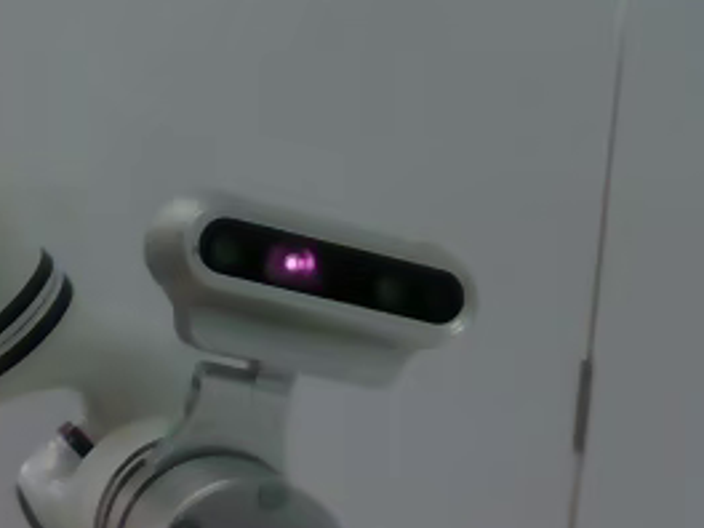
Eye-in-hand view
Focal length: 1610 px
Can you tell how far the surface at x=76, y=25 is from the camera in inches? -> 26.7 inches
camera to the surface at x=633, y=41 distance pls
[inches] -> 26.7 inches
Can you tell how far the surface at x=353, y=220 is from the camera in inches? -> 27.0 inches
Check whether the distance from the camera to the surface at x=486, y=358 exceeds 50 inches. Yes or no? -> No
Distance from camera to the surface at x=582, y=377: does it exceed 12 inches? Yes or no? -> Yes
